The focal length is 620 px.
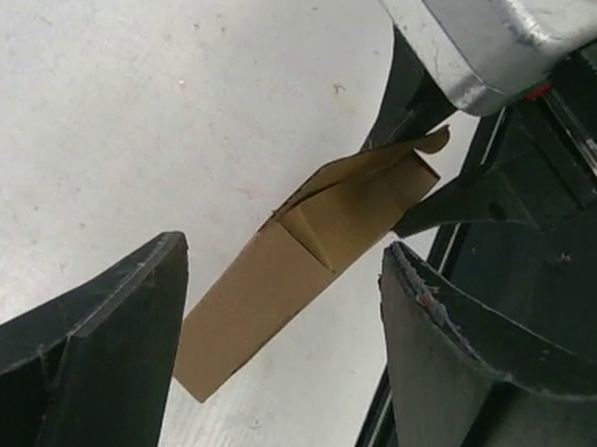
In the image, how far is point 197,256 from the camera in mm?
345

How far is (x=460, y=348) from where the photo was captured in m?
0.083

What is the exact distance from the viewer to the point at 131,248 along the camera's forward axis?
33.3cm

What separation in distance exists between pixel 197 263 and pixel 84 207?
0.067m

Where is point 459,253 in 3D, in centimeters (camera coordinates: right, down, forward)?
(10.7, 1.9, 41.0)

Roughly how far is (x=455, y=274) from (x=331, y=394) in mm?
117

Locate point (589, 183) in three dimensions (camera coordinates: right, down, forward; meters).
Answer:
(0.074, -0.010, 0.154)

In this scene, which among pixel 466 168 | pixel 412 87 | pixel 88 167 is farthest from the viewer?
pixel 466 168

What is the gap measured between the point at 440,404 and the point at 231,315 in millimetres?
151

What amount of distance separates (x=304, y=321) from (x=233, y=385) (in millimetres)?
54

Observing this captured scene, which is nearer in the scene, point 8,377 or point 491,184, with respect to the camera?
point 8,377

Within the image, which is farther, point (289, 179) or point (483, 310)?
point (289, 179)

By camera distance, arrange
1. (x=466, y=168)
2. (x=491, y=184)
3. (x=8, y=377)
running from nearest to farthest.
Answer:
1. (x=8, y=377)
2. (x=491, y=184)
3. (x=466, y=168)

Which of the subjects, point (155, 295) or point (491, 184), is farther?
point (491, 184)

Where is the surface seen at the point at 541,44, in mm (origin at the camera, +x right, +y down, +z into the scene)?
(37, -27, 91)

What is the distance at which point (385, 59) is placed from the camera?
0.426 meters

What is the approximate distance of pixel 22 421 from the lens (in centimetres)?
6.8

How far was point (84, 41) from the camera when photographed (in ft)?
1.148

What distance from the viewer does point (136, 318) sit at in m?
0.110

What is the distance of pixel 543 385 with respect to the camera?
6.5 centimetres

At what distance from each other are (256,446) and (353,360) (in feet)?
0.241

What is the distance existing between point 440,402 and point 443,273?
12.89 inches

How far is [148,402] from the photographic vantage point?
4.77 inches
